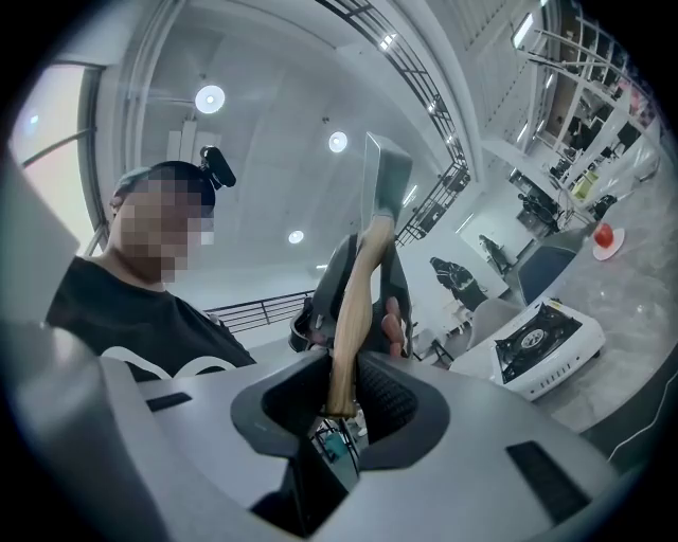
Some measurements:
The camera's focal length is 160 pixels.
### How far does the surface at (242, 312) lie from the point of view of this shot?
Looks like 3.770 m.

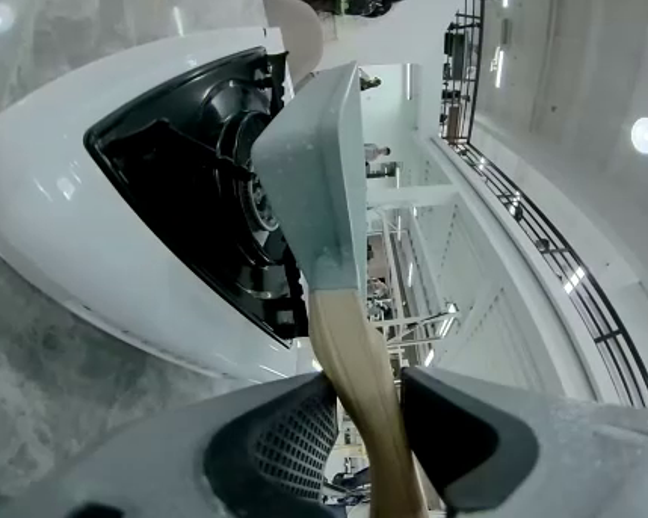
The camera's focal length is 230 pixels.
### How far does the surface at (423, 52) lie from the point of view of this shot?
Looks like 2.491 m.

